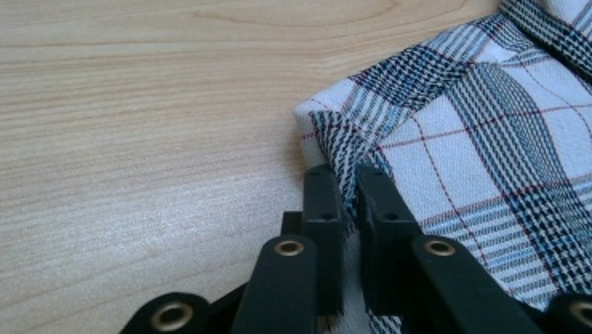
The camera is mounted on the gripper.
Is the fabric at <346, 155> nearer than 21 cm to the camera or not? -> yes
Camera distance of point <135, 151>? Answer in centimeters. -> 11.7 cm
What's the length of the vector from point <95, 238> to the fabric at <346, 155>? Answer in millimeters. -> 76 mm
